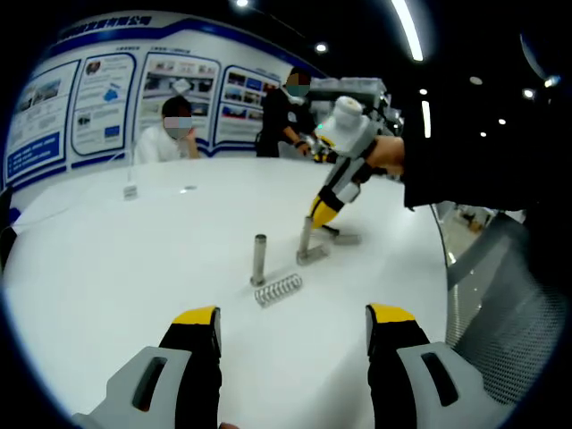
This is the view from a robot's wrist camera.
what is distance between the spot at (193, 232) and the spot at (218, 124)
Measure in meters.
=> ~2.20 metres.
what is distance between the spot at (340, 178) and the spot at (318, 117)
Measure in meters.
=> ~2.74 metres.
what is distance between the spot at (360, 97) and the spot at (190, 169)
Measure in meters.
=> ~2.47 metres.
how far away is the spot at (340, 178) from the camera in this shot
Measure in meters.
=> ~0.29 metres.
Report the depth value at the spot at (268, 80). Measure in meters.
=> ~2.15 metres.
